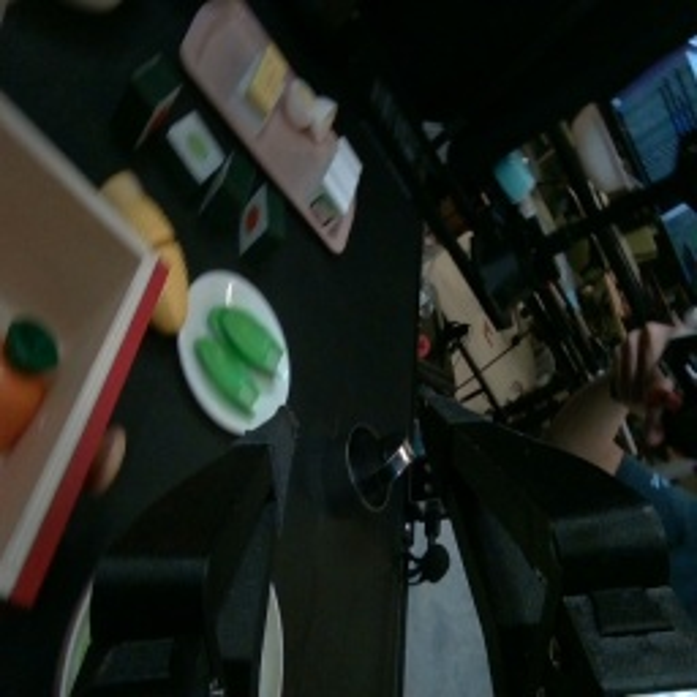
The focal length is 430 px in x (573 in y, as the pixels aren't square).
Between the surface at column 570, row 551 and the surface at column 521, row 652, the one more in the foreground is the surface at column 570, row 551.
Along the optical axis, the surface at column 488, row 289 lies beyond the surface at column 175, row 575 by seventy-one centimetres.
The surface at column 624, row 573 is at a depth of seven centimetres.
The camera's distance to the surface at column 170, row 641 comes out to seven centimetres.
